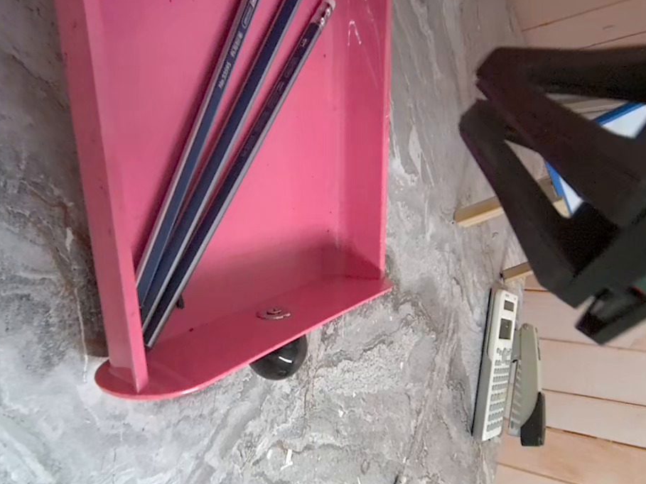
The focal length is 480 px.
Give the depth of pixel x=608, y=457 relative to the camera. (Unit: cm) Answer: 65.6 cm
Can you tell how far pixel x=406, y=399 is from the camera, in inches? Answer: 16.1 in
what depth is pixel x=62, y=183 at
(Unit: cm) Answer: 16.2 cm
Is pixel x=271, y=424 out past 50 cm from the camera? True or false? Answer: false
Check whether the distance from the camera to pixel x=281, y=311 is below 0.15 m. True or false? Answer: false
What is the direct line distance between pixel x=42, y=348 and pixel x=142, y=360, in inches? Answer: 1.6 in
